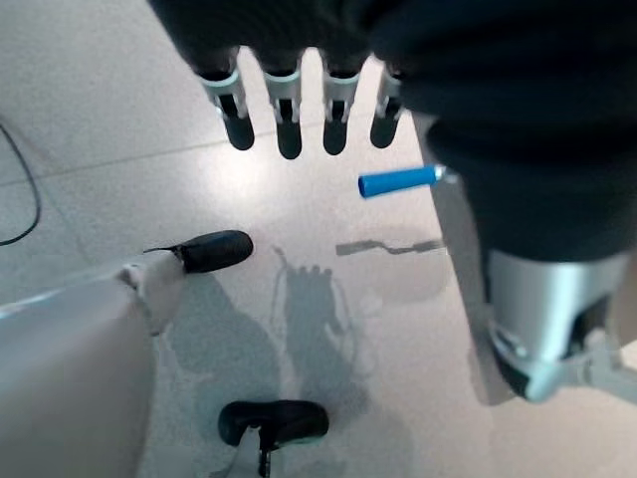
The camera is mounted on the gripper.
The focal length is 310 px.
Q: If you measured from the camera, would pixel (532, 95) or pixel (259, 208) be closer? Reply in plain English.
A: Pixel (532, 95) is nearer.
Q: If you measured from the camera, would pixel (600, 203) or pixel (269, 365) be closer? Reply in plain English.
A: Pixel (600, 203) is nearer.
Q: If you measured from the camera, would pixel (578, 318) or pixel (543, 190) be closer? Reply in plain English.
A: Pixel (543, 190) is nearer.
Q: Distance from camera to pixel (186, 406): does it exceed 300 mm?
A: Yes
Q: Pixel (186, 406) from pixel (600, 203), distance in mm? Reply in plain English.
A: roughly 659 mm
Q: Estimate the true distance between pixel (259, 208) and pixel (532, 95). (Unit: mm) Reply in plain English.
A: It's about 556 mm.
